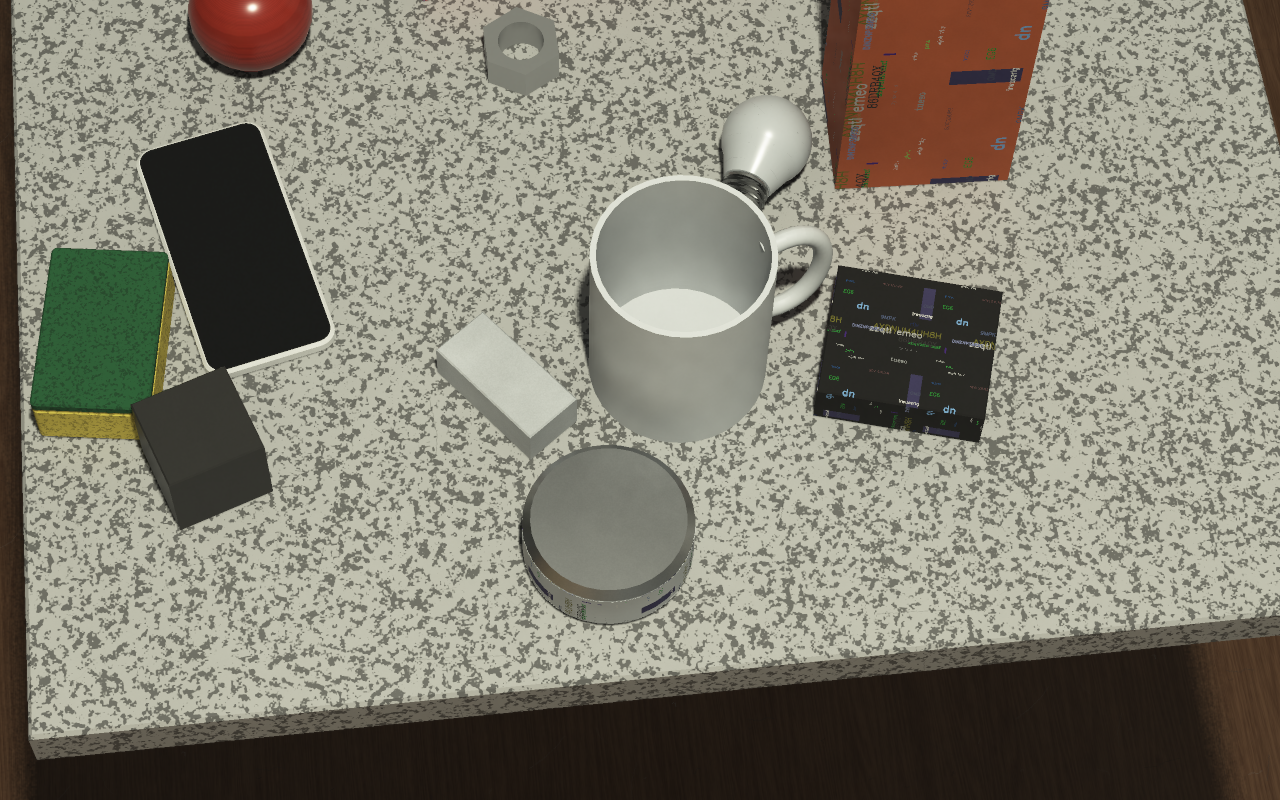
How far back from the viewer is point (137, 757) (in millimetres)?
2396

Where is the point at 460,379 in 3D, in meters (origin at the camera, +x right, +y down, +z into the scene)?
(-0.091, -0.010, 1.551)

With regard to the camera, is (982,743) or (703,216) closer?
(703,216)

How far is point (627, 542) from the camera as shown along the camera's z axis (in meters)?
1.490

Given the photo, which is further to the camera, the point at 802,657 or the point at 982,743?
the point at 982,743

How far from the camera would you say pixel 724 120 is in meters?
1.648

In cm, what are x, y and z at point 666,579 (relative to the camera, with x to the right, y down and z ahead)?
(1.3, 8.7, 148.5)

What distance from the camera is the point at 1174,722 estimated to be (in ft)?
7.959

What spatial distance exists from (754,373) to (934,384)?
92mm

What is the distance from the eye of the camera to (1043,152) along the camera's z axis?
164.2 cm

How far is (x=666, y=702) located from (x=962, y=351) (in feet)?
3.030

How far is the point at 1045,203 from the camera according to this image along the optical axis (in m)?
1.627

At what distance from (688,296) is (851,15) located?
0.573 feet

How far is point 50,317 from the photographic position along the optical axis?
154.3cm

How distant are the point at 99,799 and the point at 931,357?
1.057 metres

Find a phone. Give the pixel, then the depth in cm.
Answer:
(235, 250), 159.4 cm

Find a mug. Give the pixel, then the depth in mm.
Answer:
(688, 284), 1589 mm

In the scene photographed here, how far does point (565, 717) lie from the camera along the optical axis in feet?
7.934

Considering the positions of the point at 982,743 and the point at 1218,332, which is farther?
the point at 982,743
